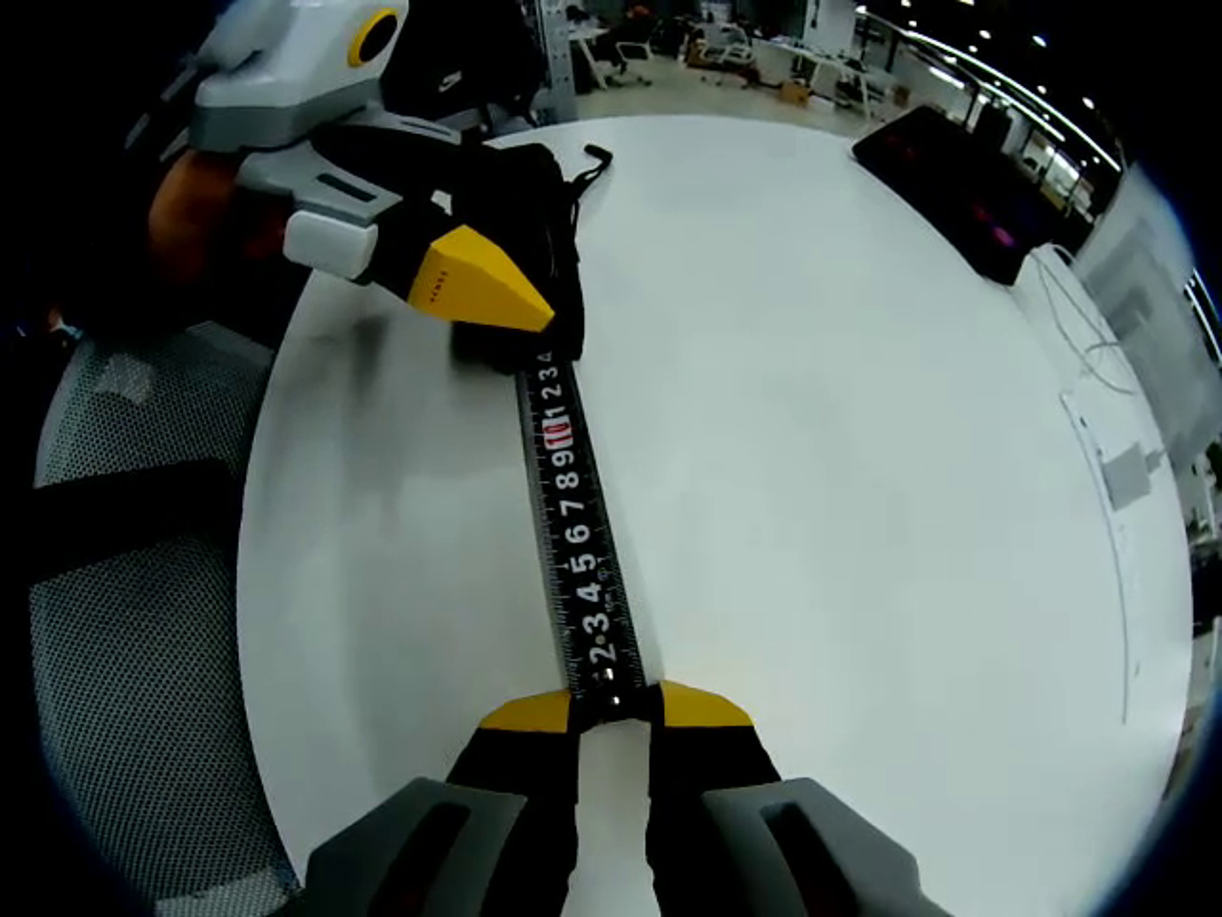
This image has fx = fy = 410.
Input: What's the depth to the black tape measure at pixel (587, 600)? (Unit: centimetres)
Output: 11.7
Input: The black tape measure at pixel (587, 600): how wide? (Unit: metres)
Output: 0.022
